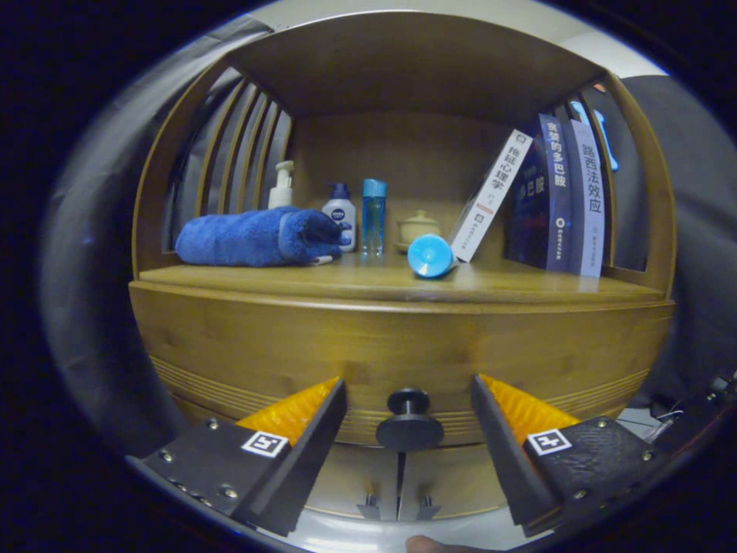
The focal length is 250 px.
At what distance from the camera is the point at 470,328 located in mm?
131

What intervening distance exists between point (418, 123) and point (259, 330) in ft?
1.720

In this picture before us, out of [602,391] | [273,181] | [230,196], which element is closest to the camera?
[602,391]

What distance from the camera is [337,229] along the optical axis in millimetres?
329

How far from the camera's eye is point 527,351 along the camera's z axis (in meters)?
0.129

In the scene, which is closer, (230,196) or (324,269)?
(324,269)

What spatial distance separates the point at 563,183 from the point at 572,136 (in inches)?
3.44

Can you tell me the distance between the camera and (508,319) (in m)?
0.128

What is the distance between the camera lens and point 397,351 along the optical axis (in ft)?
0.452

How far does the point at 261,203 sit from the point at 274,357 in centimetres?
36.1

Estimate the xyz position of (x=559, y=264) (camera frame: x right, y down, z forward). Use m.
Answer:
(0.239, -0.021, 0.252)

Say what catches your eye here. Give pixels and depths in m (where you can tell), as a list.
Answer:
- rolled blue towel (257, 236): 0.206 m
- slim clear-blue bottle (374, 217)
- drawer (399, 346): 0.137 m
- light-blue cylinder (431, 256): 0.169 m
- white book (492, 196): 0.292 m
- pale pump bottle (282, 187): 0.391 m

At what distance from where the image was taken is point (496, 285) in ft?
0.497

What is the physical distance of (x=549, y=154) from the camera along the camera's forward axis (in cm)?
23.0

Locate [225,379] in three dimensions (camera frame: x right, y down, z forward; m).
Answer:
(-0.117, 0.088, 0.158)

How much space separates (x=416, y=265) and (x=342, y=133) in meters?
0.452

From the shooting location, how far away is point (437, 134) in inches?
17.04

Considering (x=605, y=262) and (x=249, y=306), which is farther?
(x=605, y=262)
